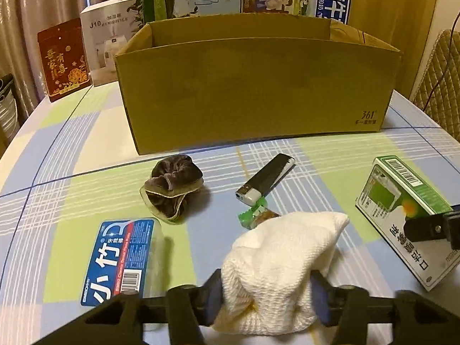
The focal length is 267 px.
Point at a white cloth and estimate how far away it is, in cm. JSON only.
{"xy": [282, 255], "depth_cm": 13.1}
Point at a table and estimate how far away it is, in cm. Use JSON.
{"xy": [347, 156], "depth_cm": 31.5}
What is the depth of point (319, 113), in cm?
31.2
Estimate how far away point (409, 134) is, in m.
0.369
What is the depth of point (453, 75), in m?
0.647
